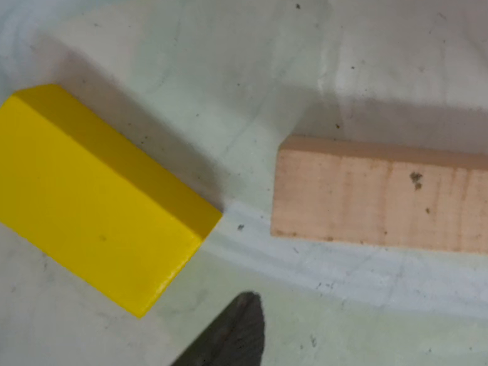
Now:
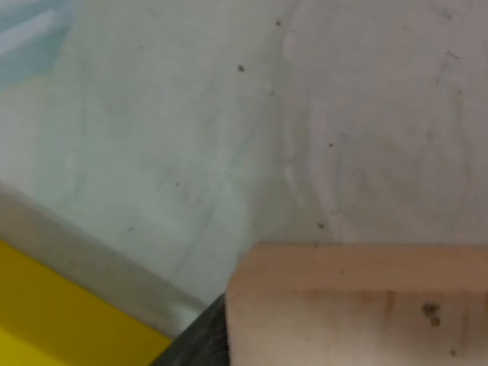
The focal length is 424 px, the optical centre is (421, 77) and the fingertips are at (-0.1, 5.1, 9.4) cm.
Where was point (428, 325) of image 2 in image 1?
[413, 188]
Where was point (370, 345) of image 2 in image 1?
[372, 199]
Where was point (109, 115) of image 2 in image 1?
[197, 28]
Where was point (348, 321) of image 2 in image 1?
[359, 180]
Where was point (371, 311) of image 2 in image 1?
[376, 174]
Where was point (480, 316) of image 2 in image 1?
[448, 185]
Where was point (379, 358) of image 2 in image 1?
[377, 210]
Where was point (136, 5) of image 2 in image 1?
out of view
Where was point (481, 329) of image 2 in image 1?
[448, 194]
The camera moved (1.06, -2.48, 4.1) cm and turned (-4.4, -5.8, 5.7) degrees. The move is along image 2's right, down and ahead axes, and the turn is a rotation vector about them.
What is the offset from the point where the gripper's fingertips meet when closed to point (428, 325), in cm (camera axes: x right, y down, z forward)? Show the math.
Match in image 1: (413, 188)
Lens distortion: small
Corrected for the turn = (413, 188) rotated by (4.4, 5.8, -5.7) degrees = (465, 152)
Disparity in y = 152 - 325 = -173 px
Pixels from centre = 152 - 77 = 75 px
Depth = (focal length × move down - pixels from centre × move ahead) / disparity = (424 × (-2.48) - 75 × 4.1) / (-173) = (-1051.52 - 307.5) / (-173) = -1359.02 / (-173) = 7.9 cm
Right of the camera ≈ 0.1 cm
Down from the camera ≈ 4.3 cm
From the fingertips = (right, down, depth) - fingertips = (0.1, 4.3, 7.9) - (-0.1, 5.1, 9.4) = (0.2, -0.8, -1.5) cm
Would closing now pinch that exact spot? maybe
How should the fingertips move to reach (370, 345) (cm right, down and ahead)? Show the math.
Match in image 1: (372, 199)
Lens distortion: small
Corrected for the turn = (372, 199) rotated by (4.4, 5.8, -5.7) degrees = (426, 166)
Disparity in y = 166 - 345 = -179 px
Pixels from centre = 166 - 77 = 89 px
Depth = (focal length × move down - pixels from centre × move ahead) / disparity = (424 × (-2.48) - 89 × 4.1) / (-179) = (-1051.52 - 364.9) / (-179) = -1416.42 / (-179) = 7.9 cm
Right of the camera ≈ -1.0 cm
Down from the camera ≈ 4.7 cm
From the fingertips = (right, down, depth) - fingertips = (-1.0, 4.7, 7.9) - (-0.1, 5.1, 9.4) = (-0.9, -0.4, -1.5) cm
Would closing now pinch that exact spot? maybe
